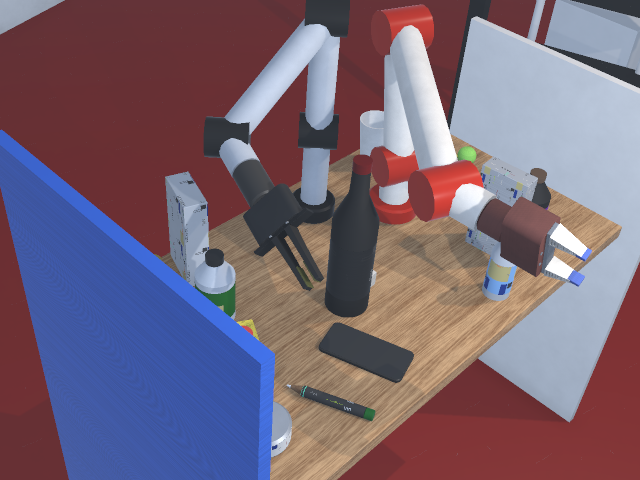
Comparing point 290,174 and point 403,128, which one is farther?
point 290,174

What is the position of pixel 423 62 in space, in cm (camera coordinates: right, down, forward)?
(16.9, -29.0, 135.9)

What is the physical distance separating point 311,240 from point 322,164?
0.145m

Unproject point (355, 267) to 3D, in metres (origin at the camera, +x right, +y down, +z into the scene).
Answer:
(0.057, 0.044, 1.340)

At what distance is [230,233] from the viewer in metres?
1.563

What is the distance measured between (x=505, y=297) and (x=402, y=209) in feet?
0.869

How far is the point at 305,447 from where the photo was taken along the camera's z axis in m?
1.211

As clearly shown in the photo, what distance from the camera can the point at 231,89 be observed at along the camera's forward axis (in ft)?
11.283

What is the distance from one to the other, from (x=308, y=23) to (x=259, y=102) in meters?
0.149

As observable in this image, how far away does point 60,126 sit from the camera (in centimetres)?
315.6

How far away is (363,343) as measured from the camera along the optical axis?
136.2 centimetres

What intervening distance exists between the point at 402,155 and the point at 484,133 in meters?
0.546

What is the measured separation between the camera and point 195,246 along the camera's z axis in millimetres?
1393

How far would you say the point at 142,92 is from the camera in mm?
3377

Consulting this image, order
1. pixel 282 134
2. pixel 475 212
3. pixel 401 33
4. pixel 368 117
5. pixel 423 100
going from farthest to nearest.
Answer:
pixel 282 134 → pixel 368 117 → pixel 401 33 → pixel 423 100 → pixel 475 212

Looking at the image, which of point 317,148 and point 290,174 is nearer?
point 317,148

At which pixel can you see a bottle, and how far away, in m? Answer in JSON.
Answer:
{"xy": [498, 276], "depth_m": 1.434}

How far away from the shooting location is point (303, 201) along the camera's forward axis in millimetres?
1592
